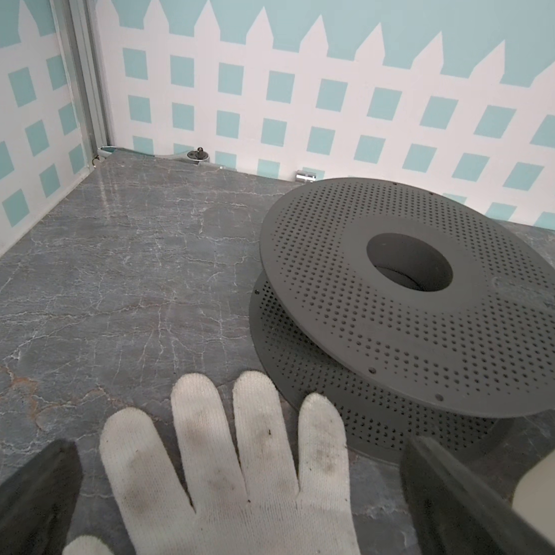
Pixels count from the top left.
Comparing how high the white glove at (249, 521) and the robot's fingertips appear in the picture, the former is lower.
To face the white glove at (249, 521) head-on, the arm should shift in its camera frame down.
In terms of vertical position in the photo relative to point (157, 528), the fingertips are further up.
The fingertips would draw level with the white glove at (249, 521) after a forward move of 3.2 centimetres.
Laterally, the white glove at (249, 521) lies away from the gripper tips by 0.7 centimetres to the right.
